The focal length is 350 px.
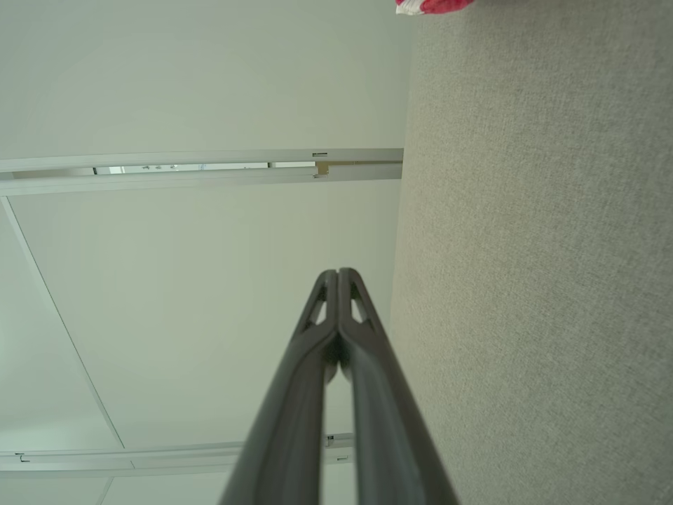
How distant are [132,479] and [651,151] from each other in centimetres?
143.3

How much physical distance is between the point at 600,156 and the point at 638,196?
0.028 m

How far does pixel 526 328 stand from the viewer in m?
0.236

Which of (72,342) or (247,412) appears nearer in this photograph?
(72,342)

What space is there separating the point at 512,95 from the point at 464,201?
0.094m

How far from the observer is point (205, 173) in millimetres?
768

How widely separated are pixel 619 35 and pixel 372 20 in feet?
2.112

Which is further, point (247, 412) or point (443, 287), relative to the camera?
point (247, 412)

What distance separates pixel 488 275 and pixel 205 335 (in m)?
0.858

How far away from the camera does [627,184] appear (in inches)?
6.35

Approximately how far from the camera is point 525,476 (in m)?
0.252

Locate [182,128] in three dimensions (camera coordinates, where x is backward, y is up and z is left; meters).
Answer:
(-0.745, 0.269, 0.334)

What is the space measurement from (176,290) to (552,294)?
0.861 metres

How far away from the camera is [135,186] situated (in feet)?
2.476

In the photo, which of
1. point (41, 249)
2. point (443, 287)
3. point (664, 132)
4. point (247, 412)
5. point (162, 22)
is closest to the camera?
point (664, 132)

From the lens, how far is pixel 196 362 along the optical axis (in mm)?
987

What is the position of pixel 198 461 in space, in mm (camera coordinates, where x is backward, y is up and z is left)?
(-1127, -696, 457)

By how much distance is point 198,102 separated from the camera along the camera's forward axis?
2.379ft

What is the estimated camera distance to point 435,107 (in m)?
0.358

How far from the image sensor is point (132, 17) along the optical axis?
0.639 meters

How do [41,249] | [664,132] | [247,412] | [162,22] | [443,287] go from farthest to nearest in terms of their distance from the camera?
1. [247,412]
2. [41,249]
3. [162,22]
4. [443,287]
5. [664,132]

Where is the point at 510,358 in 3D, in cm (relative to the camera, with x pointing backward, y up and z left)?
(-25.5, -7.8, -12.7)

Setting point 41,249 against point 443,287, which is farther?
point 41,249
